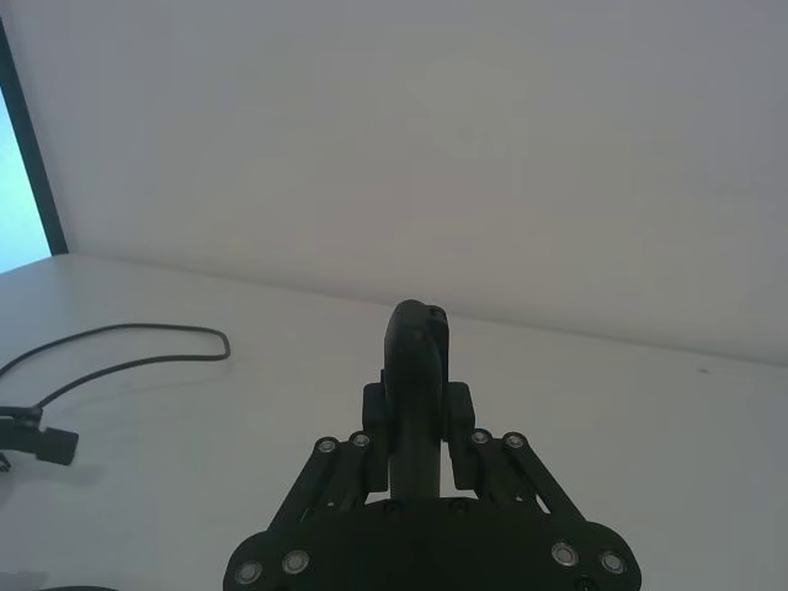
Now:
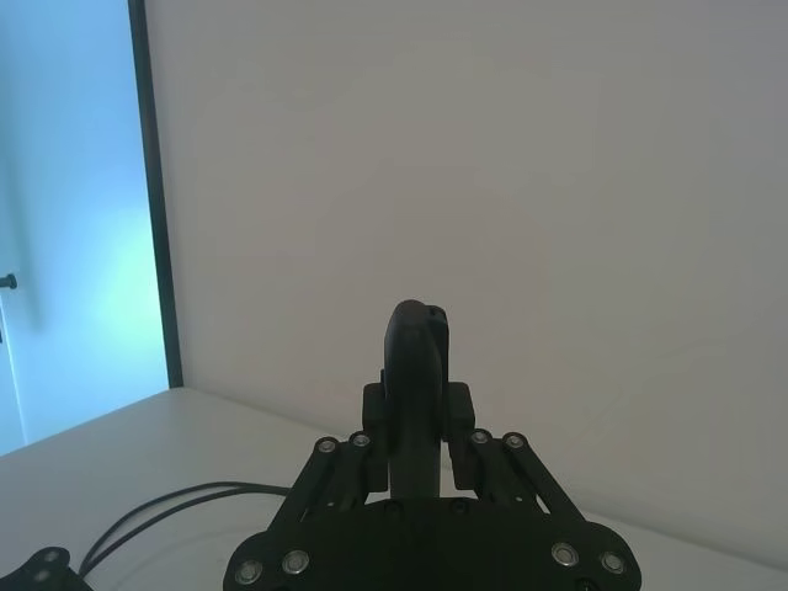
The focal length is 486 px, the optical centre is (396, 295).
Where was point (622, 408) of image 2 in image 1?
[511, 221]
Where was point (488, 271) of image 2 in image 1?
[382, 90]
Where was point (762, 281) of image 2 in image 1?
[635, 82]
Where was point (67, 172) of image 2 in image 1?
out of view
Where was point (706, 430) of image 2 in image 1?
[582, 234]
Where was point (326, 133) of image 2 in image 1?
out of view
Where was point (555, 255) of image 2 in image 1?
[448, 67]
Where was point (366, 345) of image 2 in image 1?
[263, 184]
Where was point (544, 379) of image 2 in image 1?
[441, 201]
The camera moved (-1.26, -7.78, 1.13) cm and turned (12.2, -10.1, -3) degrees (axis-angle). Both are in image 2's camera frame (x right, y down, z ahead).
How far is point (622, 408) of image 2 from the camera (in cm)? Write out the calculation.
Match in image 1: (511, 221)
Lens distortion: small
Corrected for the turn = (511, 221) rotated by (-12.2, 10.1, 3) degrees = (606, 333)
Disparity in y = 333 − 408 = -75 px
Pixels from centre = 333 − 295 = 38 px
Depth = (focal length × move down − pixels from centre × move ahead) ÷ disparity = (486 × (-7.78) − 38 × 1.13) ÷ (-75) = (-3781.08 − 42.94) ÷ (-75) = -3824.02 ÷ (-75) = 51.0 cm
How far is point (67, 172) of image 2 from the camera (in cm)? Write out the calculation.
Match in image 1: out of view, so can't triangulate
Depth by eye ≈ 88.2 cm
